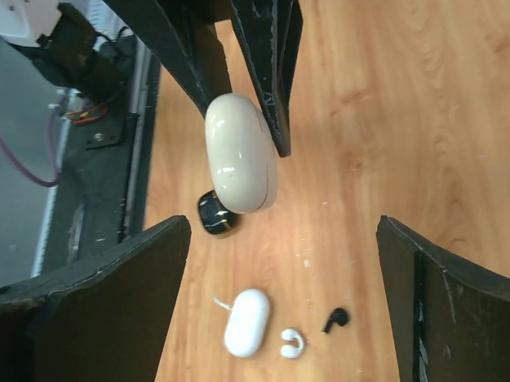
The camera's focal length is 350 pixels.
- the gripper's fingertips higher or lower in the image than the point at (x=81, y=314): Higher.
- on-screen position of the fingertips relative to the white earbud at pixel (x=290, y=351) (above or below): Above.
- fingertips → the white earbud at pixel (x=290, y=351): 245 millimeters.
